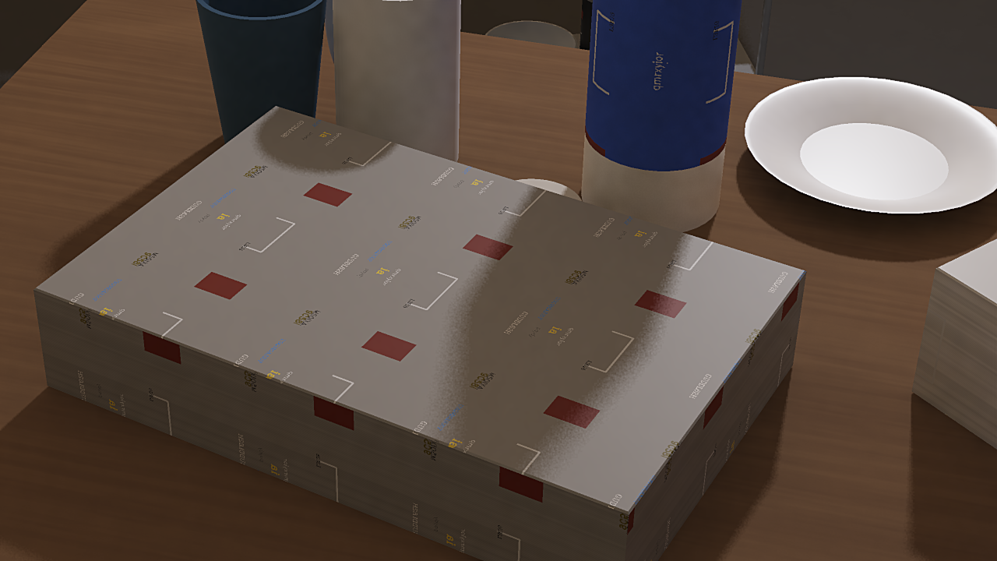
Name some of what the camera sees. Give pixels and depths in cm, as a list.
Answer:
- plate (875,145): 107.5 cm

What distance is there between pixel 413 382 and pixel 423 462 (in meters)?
0.039

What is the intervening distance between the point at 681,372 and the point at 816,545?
94 mm

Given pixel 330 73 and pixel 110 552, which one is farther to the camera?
pixel 330 73

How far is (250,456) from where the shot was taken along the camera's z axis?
833 mm

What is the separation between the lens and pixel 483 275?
866 mm

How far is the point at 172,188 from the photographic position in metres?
0.920

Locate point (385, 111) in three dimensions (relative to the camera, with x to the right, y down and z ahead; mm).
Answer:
(-60, -91, 1005)

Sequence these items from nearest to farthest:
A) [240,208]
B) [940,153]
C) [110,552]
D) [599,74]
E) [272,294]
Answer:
[110,552] → [272,294] → [240,208] → [599,74] → [940,153]

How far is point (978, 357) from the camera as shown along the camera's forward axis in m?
0.850

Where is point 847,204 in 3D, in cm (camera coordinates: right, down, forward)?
(18.6, -4.1, 99.9)

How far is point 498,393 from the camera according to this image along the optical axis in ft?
2.608

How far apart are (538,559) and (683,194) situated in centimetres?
27.9

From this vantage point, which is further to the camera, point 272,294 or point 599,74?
point 599,74

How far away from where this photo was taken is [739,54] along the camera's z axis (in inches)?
116.86

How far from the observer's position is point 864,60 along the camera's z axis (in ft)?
9.810

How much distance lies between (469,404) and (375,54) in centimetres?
26.8

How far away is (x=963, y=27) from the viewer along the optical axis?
3.092 metres
